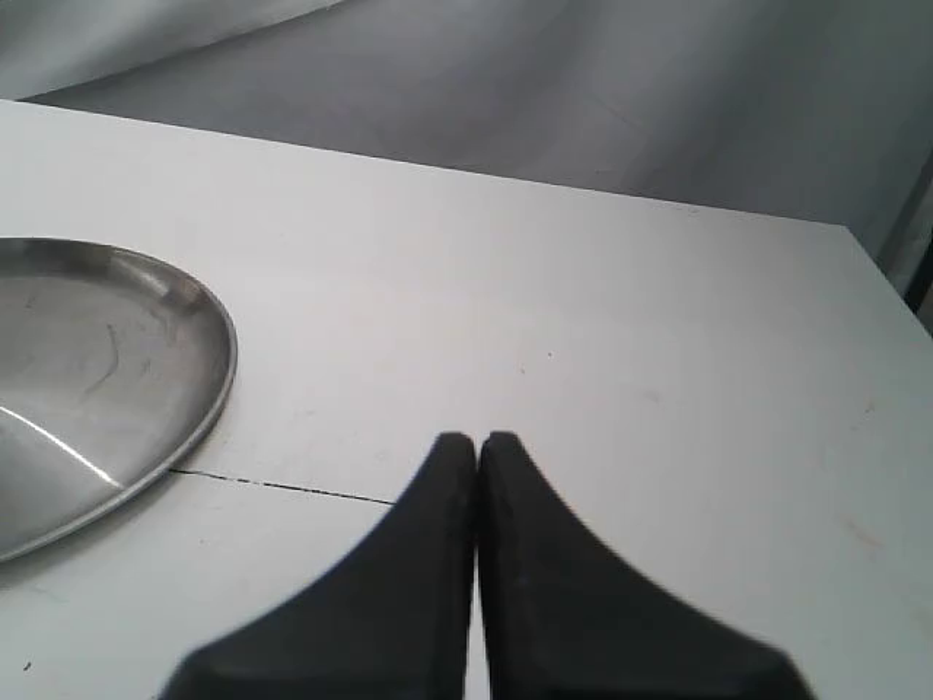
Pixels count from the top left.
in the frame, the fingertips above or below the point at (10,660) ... above
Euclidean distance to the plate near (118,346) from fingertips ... 13.8 in
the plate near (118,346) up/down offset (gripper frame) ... 3.2 in down
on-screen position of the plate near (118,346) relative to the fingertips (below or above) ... above
